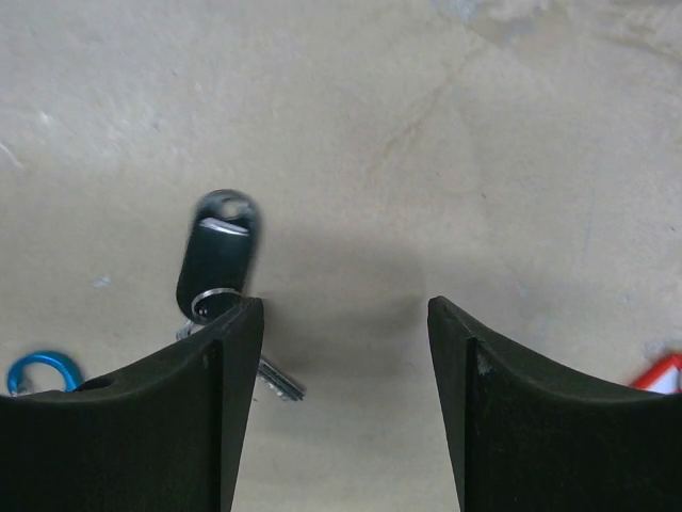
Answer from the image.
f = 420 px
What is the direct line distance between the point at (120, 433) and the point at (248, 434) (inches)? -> about 4.6 in
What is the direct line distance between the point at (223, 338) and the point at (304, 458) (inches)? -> about 3.7 in
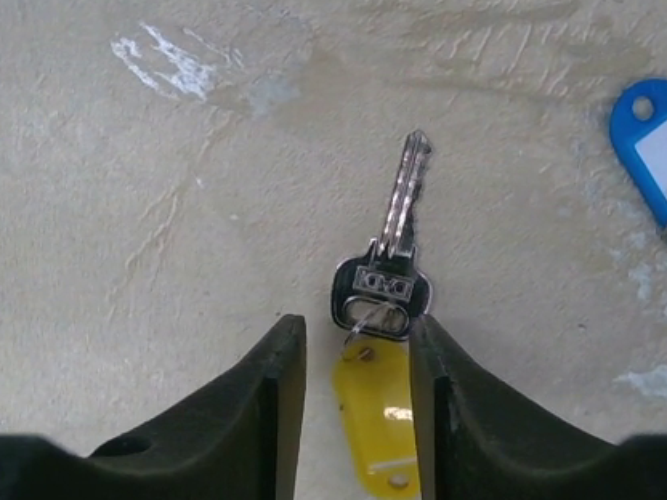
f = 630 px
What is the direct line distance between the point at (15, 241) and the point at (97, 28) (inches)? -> about 2.3 in
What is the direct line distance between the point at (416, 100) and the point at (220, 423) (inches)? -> about 3.8 in
